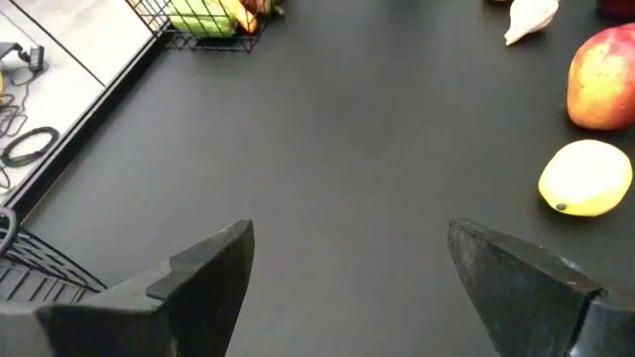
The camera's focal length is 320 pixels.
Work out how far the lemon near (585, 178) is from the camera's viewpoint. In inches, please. 9 in
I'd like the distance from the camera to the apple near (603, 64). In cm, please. 26 cm
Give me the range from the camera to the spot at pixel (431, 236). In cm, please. 28 cm
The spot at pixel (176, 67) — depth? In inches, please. 19 in
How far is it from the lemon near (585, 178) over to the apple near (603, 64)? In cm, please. 10 cm
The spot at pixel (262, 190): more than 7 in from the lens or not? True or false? true
